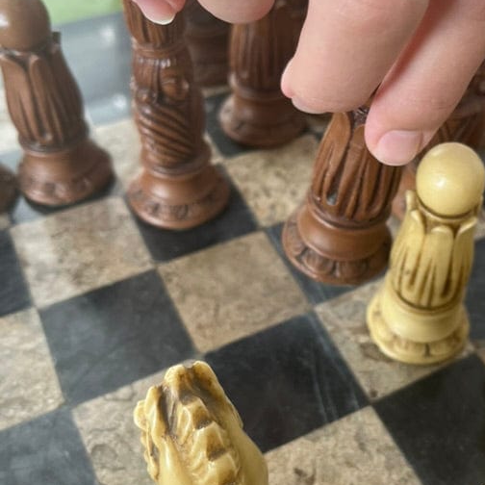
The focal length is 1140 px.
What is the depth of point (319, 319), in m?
0.31
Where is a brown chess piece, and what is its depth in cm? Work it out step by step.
Pixel: (170, 129)
Edges: (131, 1), (185, 228)
Apparent span = √((185 − 131)² + (228 − 1)²) = 233 px
Real span ≈ 6.5 cm
Distance from the camera = focal length × real span / apparent span = 1140 × 6.5 / 233 = 31.8 cm
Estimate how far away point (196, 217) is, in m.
0.33
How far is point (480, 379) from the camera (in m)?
0.30
